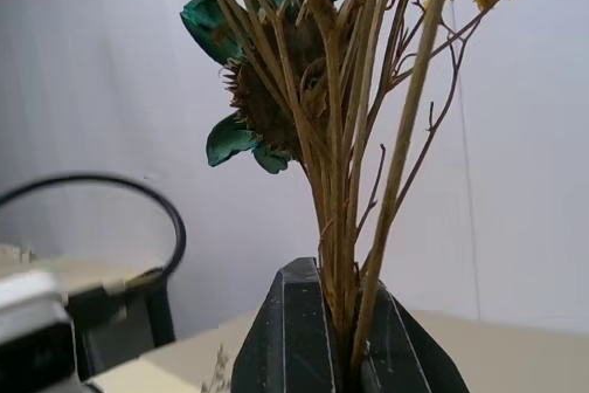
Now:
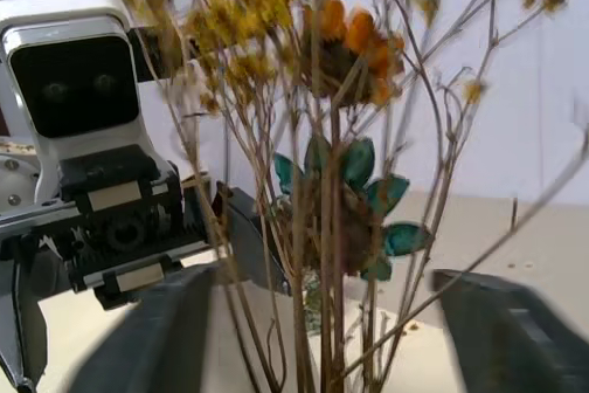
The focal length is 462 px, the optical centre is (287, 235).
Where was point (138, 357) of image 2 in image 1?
on the gripper
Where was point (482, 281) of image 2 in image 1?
on the gripper
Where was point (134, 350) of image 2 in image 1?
on the gripper
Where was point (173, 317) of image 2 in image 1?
on the gripper
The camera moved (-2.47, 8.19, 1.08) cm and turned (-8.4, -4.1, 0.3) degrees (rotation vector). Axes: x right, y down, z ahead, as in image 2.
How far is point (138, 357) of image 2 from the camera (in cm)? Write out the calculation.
Match in image 1: it moves with the camera, so can't triangulate
Depth by eye: about 6.9 cm
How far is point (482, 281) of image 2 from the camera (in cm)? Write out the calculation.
Match in image 1: it moves with the camera, so can't triangulate
Depth by eye: about 9.1 cm
